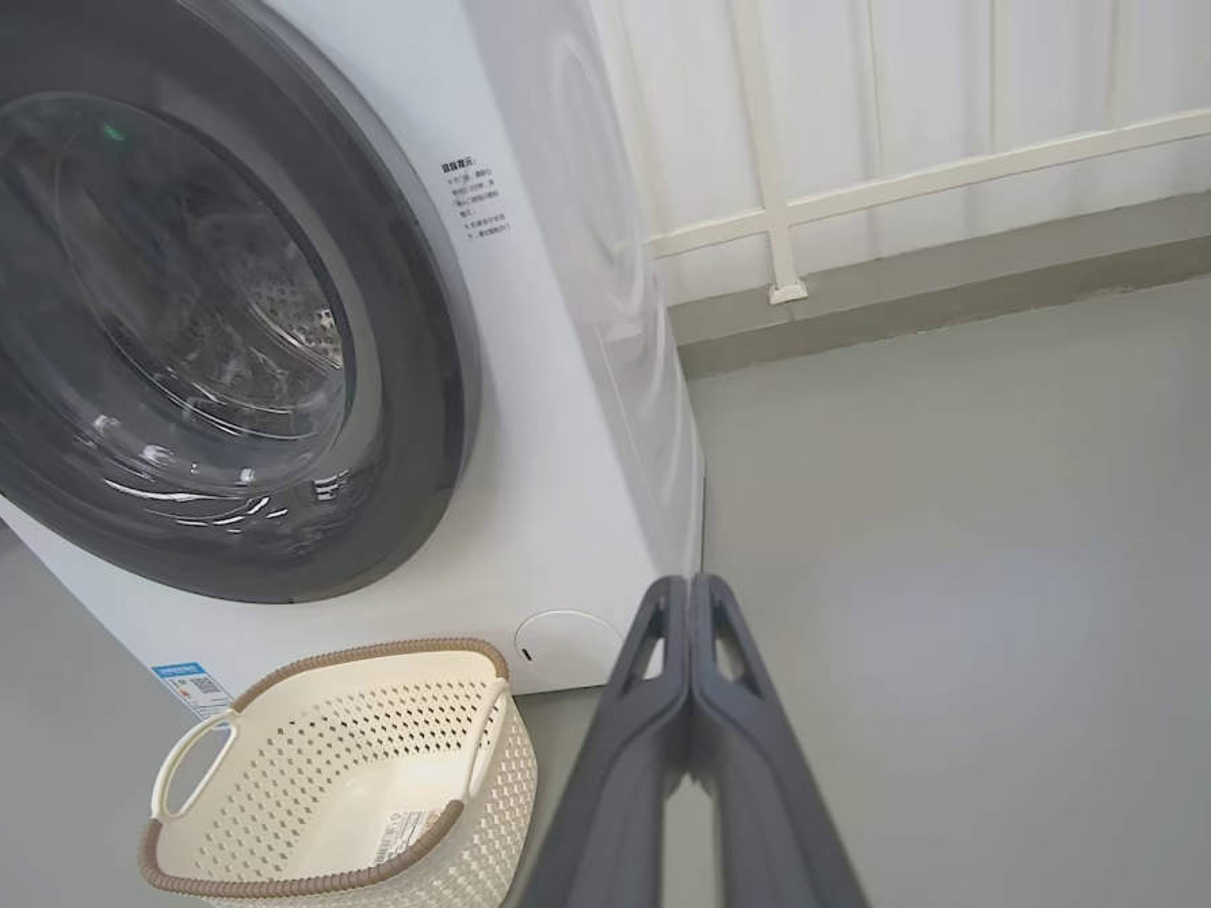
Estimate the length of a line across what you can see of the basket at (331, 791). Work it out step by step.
True size ≈ 30.1 cm
Edges: (153, 791), (534, 791)
Apparent size = 534 − 153 = 381 px
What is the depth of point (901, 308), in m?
1.13
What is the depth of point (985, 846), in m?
0.45
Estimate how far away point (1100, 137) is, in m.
1.03
